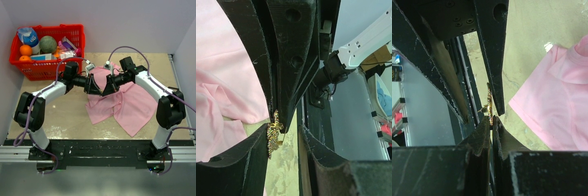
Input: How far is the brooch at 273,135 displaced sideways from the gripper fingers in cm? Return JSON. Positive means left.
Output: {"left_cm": 0.9}
